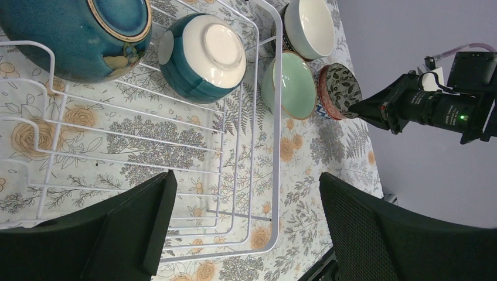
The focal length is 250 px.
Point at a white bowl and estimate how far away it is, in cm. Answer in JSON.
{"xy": [309, 27], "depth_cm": 43.6}
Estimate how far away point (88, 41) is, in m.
0.196
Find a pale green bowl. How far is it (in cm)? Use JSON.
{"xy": [299, 93], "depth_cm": 47.1}
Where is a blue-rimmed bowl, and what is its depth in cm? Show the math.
Location: (202, 62)
Opposite edges: (176, 21), (227, 94)
Apparent size = sqrt((227 - 176)^2 + (94 - 21)^2) = 89 px
Real size: about 10.3 cm
Depth = focal length * real size / apparent size = 250 * 10.3 / 89 = 28.9 cm
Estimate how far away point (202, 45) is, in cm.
28.6
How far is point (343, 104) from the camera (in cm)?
50.8
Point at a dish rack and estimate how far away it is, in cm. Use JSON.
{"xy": [202, 230], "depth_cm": 35.1}
